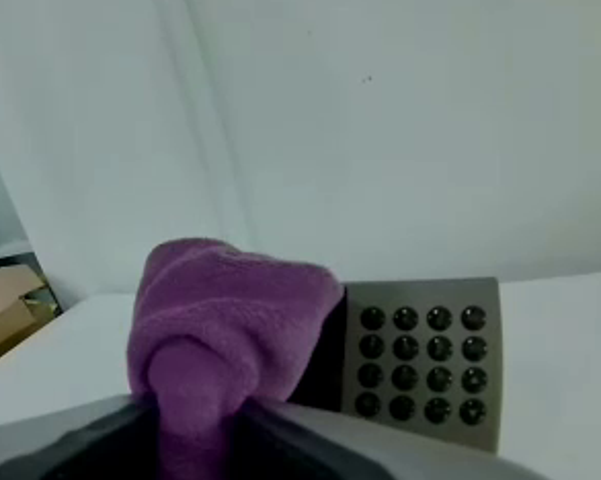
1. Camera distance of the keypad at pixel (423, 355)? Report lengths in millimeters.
127mm
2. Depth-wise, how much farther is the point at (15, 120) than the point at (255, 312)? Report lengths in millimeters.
215mm
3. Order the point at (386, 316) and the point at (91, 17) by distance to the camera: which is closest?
The point at (386, 316)
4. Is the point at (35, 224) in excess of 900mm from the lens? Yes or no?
No
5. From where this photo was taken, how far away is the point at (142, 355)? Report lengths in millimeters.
89mm
